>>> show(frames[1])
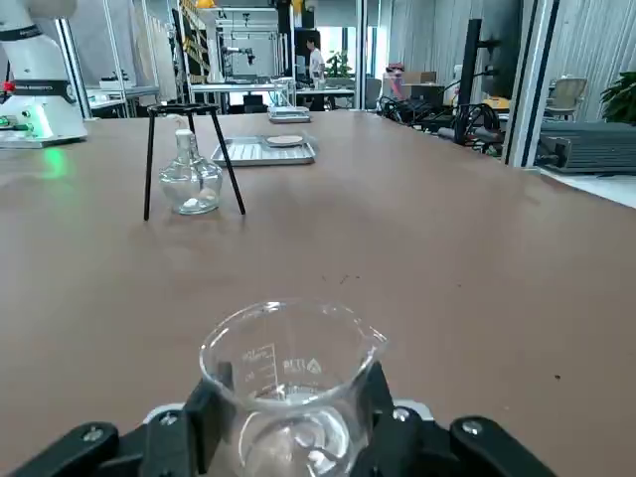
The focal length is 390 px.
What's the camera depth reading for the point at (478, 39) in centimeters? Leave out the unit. 128.1
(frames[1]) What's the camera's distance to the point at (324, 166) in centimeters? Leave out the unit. 70.9
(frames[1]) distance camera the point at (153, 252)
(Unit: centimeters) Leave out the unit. 37.1
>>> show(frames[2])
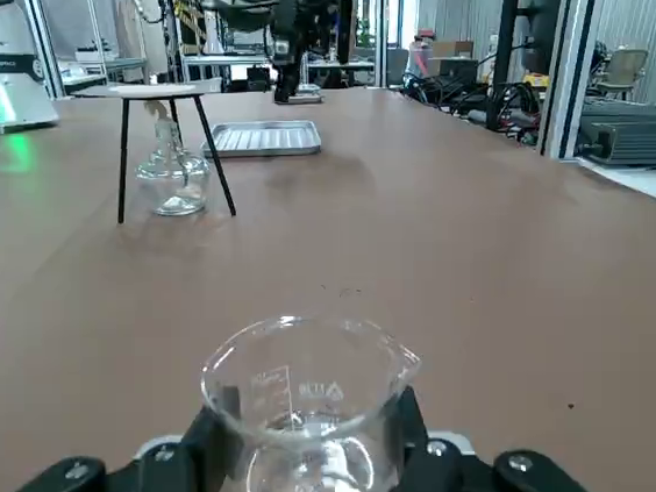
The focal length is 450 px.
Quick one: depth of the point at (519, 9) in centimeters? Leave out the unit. 126.7
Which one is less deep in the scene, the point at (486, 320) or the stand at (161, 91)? point at (486, 320)
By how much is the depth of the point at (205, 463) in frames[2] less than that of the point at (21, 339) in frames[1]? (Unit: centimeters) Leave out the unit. 13.8
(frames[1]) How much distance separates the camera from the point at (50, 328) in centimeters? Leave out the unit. 26.1
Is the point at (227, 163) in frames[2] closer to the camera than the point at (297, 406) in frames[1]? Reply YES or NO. NO
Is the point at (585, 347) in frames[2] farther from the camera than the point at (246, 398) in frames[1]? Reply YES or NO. YES
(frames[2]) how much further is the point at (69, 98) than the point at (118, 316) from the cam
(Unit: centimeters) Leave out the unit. 125.6
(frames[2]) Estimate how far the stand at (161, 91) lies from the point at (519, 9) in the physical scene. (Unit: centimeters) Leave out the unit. 122.4
